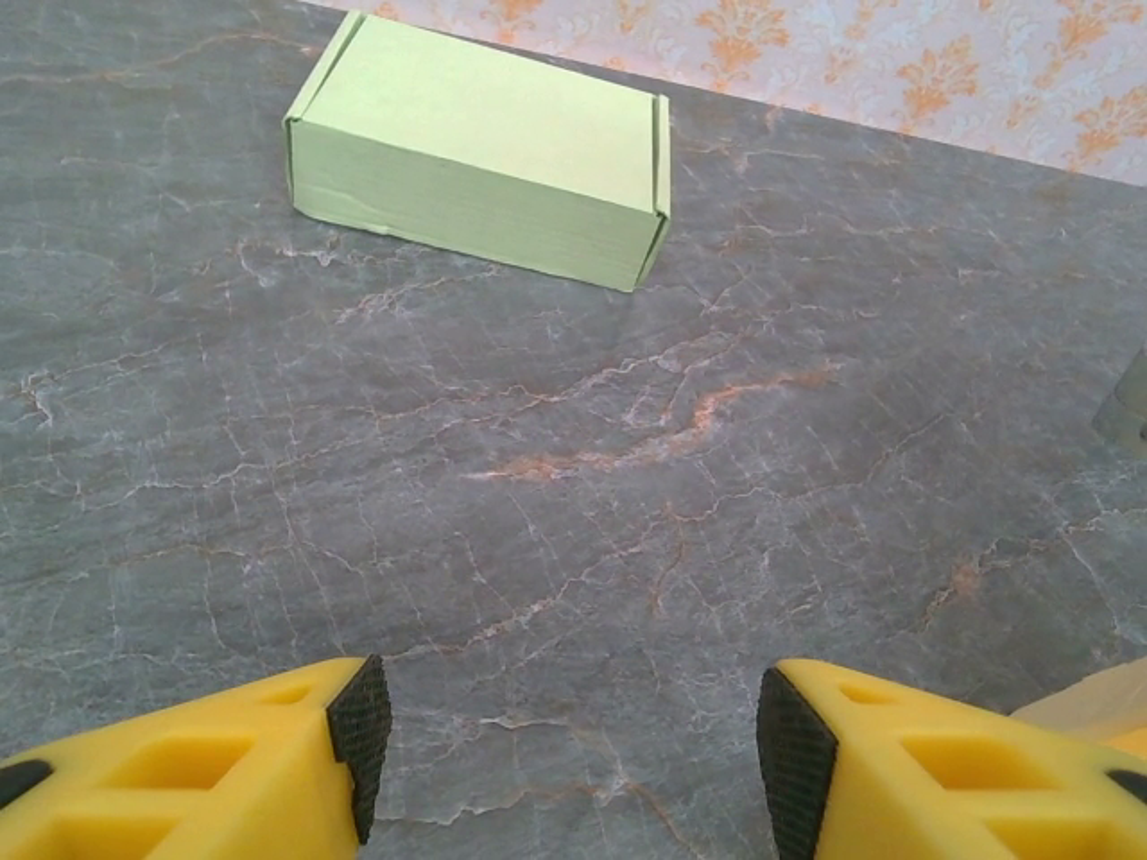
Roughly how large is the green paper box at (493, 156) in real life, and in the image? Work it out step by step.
True size ≈ 15.1 cm
Opposite edges: (293, 104), (668, 203)
Apparent size = √((668 - 293)² + (203 - 104)²) = 388 px
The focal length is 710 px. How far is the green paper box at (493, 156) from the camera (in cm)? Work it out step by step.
Distance from the camera = focal length · true size / apparent size = 710 · 15.1 / 388 = 27.6 cm
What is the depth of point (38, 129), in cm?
28.7
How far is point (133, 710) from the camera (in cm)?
17.1
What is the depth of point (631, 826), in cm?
18.2
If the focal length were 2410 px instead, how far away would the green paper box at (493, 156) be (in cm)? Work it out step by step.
Distance from the camera = focal length · true size / apparent size = 2410 · 15.1 / 388 = 93.8 cm
